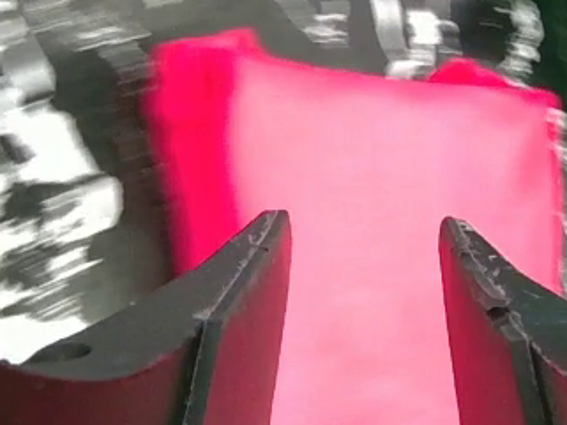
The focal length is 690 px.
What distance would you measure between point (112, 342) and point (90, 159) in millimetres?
193

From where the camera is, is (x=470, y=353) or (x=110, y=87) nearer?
(x=470, y=353)

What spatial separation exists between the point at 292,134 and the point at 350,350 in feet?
0.29

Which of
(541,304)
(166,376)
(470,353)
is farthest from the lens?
(470,353)

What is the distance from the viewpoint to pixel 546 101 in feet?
1.23

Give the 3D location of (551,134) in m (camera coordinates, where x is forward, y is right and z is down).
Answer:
(0.381, 0.155, -0.044)

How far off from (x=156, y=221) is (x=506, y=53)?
10.25 inches

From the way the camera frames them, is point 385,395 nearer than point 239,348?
No

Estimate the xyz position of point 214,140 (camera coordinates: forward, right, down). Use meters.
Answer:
(0.255, -0.025, -0.027)

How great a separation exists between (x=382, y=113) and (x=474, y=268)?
7.52 inches

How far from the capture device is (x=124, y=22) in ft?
0.91

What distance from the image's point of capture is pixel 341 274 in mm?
280

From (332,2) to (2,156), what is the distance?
0.17 m

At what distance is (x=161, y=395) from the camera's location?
70 mm

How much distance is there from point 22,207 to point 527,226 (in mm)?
246

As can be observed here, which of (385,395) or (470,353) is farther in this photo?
(385,395)

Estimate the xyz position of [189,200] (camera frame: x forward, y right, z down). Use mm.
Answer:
(266, -34, -5)

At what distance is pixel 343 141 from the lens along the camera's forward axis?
0.921 feet

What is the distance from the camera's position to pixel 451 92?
0.33 metres

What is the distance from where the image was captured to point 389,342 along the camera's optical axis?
0.950ft

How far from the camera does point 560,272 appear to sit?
0.43 meters

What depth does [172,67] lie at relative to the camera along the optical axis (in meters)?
0.27

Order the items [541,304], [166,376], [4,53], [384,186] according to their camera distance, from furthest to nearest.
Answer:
[384,186] → [4,53] → [541,304] → [166,376]
